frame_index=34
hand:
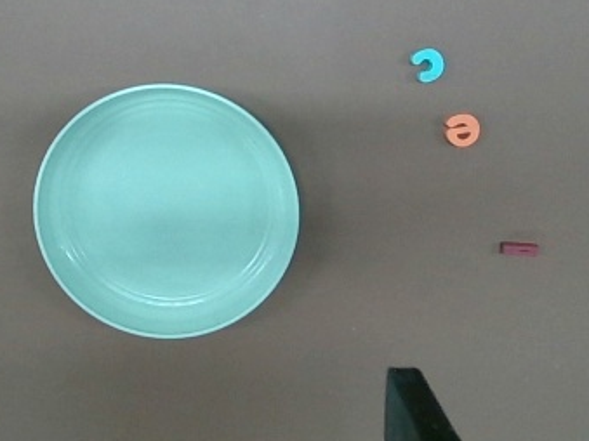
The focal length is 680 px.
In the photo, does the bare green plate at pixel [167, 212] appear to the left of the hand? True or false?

true

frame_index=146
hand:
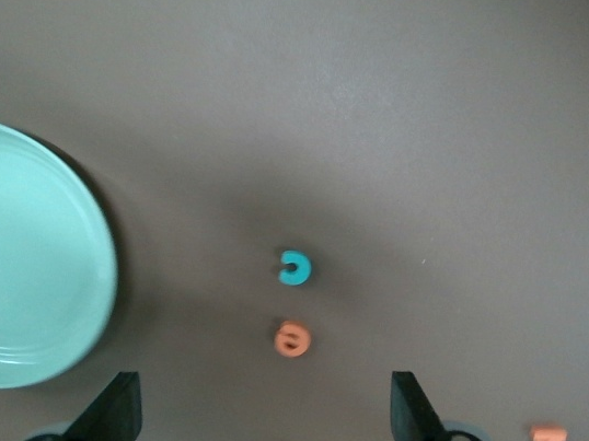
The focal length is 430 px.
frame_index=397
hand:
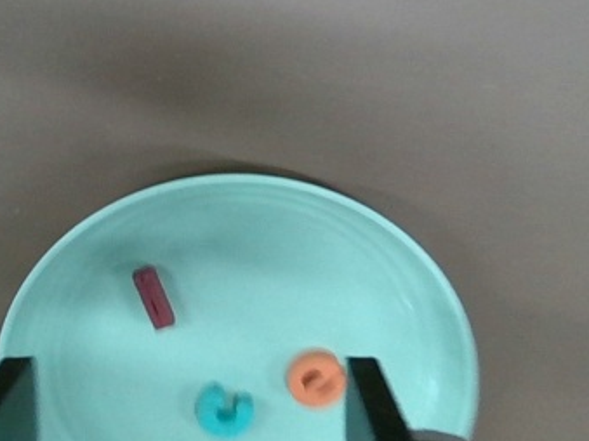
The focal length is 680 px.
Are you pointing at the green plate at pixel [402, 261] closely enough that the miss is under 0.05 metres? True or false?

false

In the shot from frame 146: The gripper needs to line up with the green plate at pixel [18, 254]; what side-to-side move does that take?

left 0.199 metres

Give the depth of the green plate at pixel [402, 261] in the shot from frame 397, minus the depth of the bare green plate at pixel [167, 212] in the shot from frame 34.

-0.252 metres

